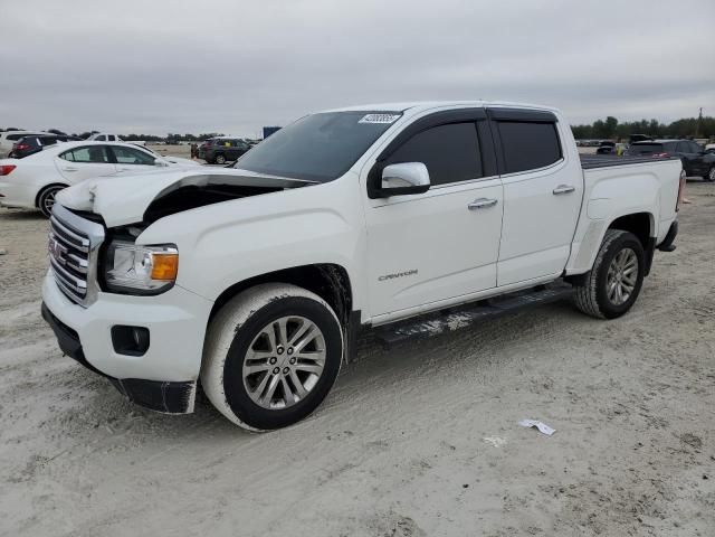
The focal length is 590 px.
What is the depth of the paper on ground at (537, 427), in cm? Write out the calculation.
Edges: (521, 420), (554, 432)
Actual size ≈ 21.8 cm
Size in the image = sqrt((554 - 521)^2 + (432 - 420)^2) = 35 px
Depth = focal length * actual size / size in the image = 590 * 21.8 / 35 = 367.5 cm
